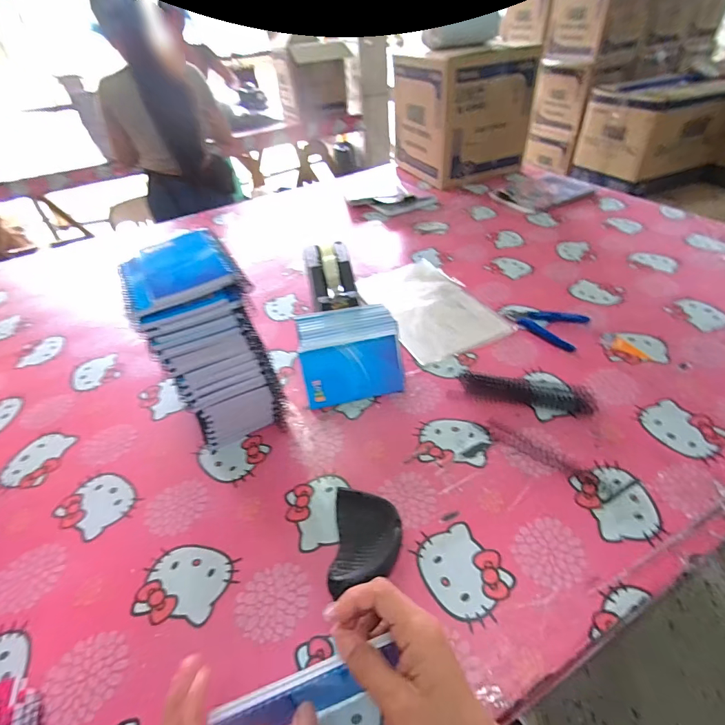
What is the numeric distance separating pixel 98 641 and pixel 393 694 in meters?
0.285

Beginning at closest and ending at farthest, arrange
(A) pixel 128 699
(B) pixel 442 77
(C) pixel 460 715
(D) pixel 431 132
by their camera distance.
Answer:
(C) pixel 460 715
(A) pixel 128 699
(B) pixel 442 77
(D) pixel 431 132

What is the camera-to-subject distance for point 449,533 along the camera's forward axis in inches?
15.58

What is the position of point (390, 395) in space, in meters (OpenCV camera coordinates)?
(0.038, 0.045, 0.535)

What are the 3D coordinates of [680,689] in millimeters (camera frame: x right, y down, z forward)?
(748, 770, 918)

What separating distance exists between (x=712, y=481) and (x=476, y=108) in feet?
3.096

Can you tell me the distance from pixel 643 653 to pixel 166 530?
1.197 metres

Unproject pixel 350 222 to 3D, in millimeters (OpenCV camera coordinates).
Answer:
(-31, -360, 1007)

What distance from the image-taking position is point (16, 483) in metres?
0.481

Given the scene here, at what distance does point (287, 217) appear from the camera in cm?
107.9

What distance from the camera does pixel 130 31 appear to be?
4.204ft

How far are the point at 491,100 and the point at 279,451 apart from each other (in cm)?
99.4

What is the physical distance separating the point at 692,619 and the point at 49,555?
4.560 ft

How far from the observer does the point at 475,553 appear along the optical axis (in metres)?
0.380

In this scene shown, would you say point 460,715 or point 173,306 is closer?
point 460,715

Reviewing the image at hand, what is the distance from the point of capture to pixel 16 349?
0.699 m

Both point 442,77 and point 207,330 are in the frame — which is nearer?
point 207,330

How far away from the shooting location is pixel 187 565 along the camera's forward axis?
392 millimetres

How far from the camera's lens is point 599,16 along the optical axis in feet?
5.299

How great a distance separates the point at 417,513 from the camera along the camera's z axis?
1.356 feet

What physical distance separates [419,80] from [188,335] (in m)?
1.020

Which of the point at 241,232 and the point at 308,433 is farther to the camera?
the point at 241,232

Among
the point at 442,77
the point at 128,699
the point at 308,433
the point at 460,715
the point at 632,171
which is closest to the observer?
the point at 460,715
